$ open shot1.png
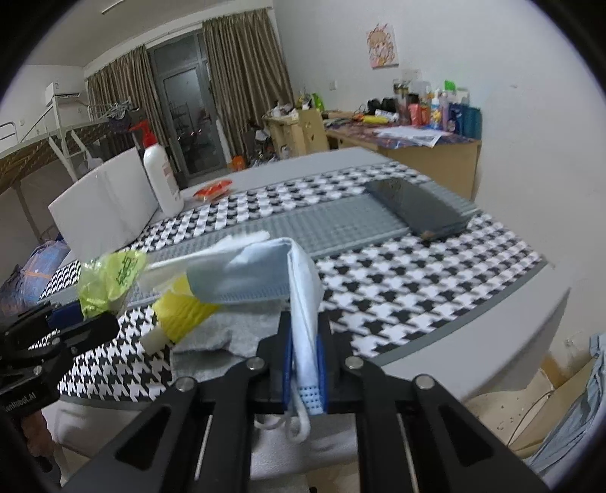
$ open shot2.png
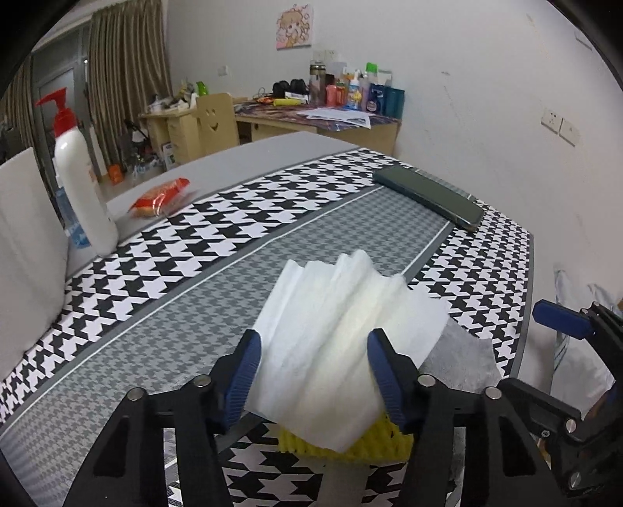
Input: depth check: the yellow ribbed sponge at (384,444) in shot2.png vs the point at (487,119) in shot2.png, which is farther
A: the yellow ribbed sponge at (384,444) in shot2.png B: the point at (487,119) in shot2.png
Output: B
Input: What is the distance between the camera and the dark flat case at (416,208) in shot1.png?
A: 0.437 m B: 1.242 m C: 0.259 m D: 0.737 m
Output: C
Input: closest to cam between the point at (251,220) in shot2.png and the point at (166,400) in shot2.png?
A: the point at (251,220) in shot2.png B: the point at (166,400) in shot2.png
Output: B
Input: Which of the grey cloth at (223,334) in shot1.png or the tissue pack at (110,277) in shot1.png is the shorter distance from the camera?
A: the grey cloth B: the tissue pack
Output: B
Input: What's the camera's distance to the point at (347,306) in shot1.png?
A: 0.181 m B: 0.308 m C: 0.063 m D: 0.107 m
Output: A
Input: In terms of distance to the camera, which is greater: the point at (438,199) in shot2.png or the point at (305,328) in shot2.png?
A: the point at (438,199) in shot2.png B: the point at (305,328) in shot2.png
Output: A
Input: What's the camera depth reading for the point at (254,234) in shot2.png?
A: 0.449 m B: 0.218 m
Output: B
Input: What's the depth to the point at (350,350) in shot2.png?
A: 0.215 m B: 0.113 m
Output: B
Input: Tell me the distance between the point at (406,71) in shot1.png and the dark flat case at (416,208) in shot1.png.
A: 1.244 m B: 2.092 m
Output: A
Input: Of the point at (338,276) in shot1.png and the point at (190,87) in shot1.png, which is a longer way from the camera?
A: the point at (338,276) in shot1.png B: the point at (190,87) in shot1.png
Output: B
